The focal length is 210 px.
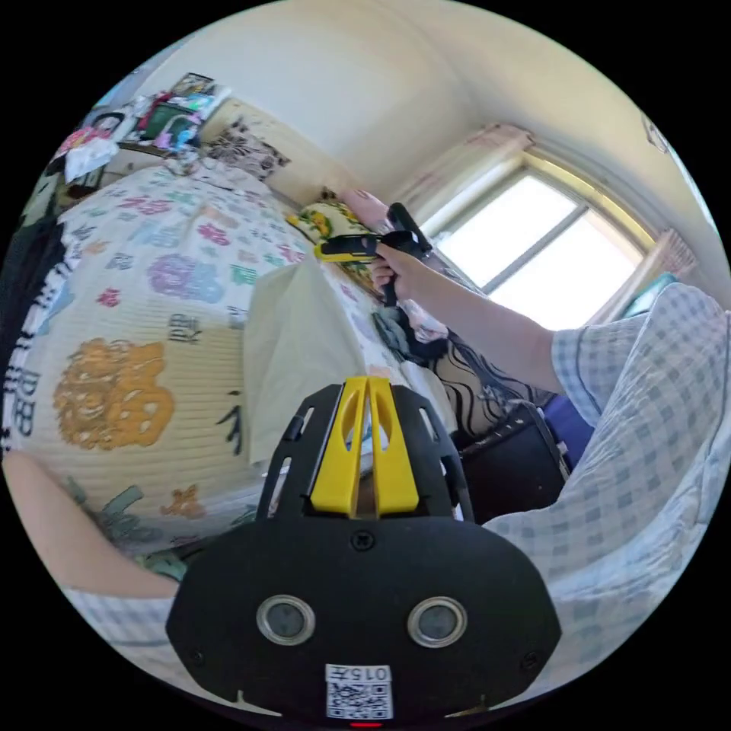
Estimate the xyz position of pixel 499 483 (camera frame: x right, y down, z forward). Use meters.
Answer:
(0.625, 0.537, 0.839)

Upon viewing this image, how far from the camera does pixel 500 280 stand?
181.4 cm

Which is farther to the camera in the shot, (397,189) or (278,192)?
(397,189)

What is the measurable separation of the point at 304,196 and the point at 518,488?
3185 millimetres

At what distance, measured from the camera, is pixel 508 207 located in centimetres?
177.0

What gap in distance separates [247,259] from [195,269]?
10.51 inches

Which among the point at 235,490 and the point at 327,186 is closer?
the point at 235,490

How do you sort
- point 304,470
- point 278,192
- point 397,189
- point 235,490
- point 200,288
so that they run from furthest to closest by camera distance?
point 397,189
point 278,192
point 200,288
point 235,490
point 304,470

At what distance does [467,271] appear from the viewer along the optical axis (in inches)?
81.09

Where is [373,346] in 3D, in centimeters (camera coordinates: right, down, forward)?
(1.4, -12.5, 103.4)

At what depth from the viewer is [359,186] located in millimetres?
2136

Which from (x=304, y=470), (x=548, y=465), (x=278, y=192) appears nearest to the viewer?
(x=304, y=470)

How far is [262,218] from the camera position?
1.077 metres

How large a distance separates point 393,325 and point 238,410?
41.37 inches

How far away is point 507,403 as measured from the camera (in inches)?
47.74

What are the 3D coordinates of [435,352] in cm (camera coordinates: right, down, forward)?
(41.8, -12.8, 134.4)

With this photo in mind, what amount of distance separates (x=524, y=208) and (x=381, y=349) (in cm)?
258.0

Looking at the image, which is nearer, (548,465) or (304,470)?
(304,470)

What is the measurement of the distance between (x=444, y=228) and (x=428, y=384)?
2.156 meters

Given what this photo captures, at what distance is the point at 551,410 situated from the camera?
801mm

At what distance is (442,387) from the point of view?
1356 mm

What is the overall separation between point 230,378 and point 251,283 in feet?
1.349

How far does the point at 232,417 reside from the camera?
33.9 cm
